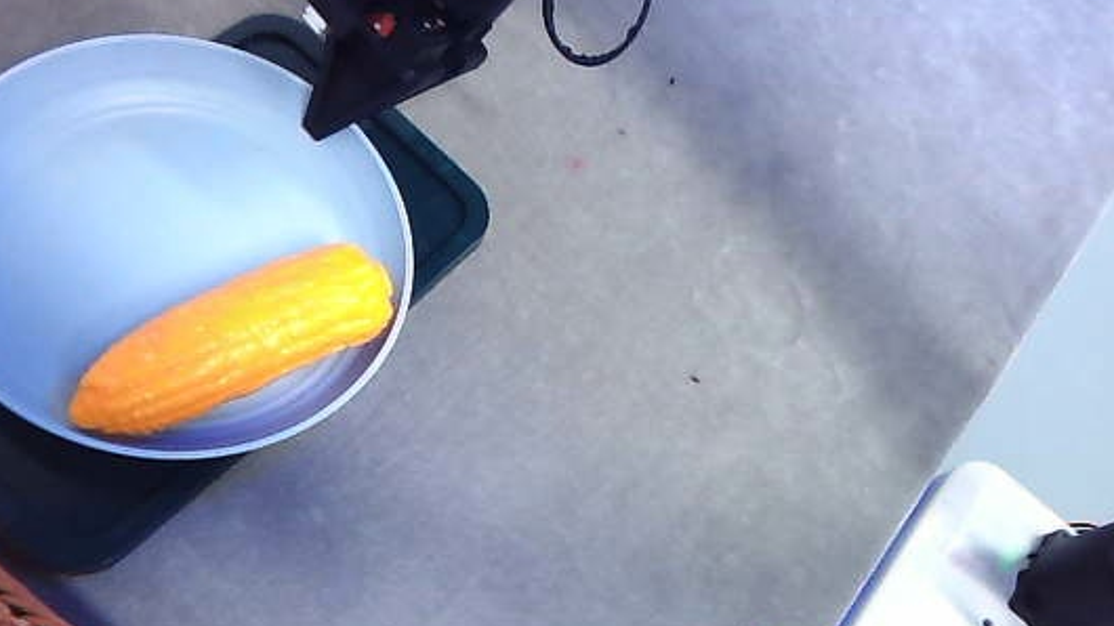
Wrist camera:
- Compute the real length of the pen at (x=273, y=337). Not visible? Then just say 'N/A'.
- N/A
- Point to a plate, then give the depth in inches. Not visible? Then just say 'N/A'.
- (x=125, y=164), 17.7 inches
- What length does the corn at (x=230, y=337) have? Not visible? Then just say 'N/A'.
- ~5.7 inches.
